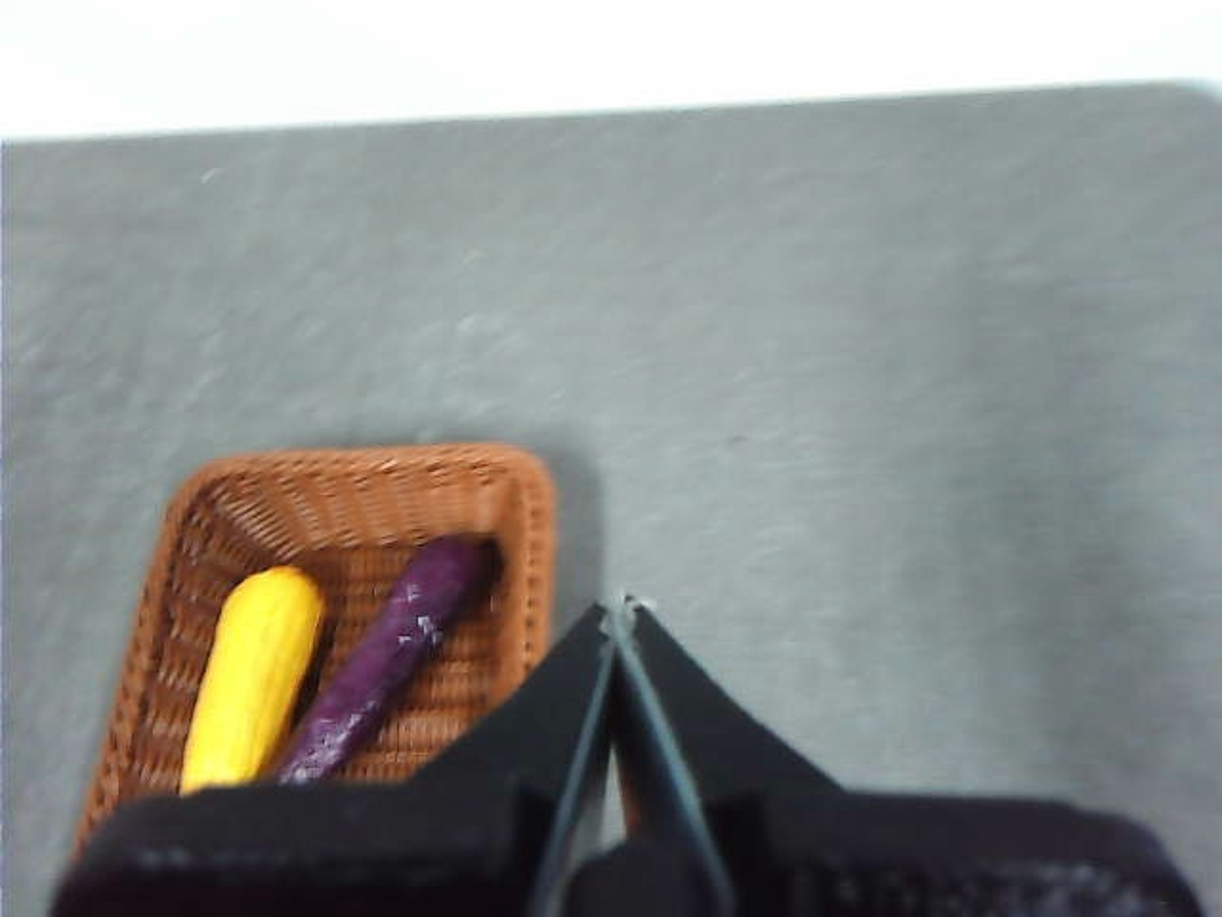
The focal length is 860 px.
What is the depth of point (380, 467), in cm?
43.7
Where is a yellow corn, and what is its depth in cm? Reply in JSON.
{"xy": [254, 673], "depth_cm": 39.9}
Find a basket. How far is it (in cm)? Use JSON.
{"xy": [526, 526], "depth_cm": 42.9}
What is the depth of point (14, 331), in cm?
57.2
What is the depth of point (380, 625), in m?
0.41
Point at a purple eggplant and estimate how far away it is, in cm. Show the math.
Location: (392, 656)
Opposite edges: (362, 641), (412, 679)
Apparent size = √((412 − 362)² + (679 − 641)²) = 63 px
True size ≈ 2.9 cm
Depth = focal length × true size / apparent size = 860 × 2.9 / 63 = 39.6 cm
